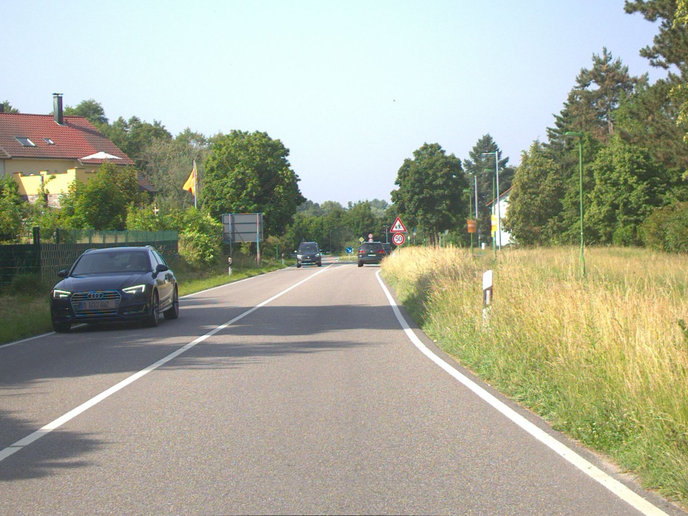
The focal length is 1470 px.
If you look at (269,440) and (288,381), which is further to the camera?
(288,381)

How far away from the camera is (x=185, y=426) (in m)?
11.7

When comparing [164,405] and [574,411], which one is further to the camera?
[164,405]

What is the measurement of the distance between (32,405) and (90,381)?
224cm

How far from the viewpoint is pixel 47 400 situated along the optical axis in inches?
543

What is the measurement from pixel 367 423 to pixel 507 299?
7197 mm

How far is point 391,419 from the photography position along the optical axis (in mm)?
12112

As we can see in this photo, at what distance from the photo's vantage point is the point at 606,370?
1124cm

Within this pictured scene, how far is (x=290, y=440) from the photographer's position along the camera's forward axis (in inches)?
428

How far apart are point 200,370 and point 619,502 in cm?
842

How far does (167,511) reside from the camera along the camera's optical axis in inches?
319

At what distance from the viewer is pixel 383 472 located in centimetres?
947

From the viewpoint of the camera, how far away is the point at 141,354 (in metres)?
18.8

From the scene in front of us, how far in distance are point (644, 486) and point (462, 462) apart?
1385 millimetres

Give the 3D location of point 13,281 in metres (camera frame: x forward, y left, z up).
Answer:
(39.00, 8.79, -0.62)

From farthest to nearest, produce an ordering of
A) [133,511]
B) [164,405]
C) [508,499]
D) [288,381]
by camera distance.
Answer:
[288,381], [164,405], [508,499], [133,511]

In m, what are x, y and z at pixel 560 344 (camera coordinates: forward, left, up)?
(14.31, -2.10, -0.83)

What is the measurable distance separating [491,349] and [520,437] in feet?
19.5

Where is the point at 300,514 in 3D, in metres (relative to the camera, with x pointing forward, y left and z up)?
(8.04, 0.24, -1.39)

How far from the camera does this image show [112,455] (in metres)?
10.1

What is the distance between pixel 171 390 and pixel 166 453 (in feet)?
13.4

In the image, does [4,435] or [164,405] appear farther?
[164,405]

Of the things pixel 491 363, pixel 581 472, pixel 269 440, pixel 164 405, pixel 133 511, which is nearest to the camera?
pixel 133 511
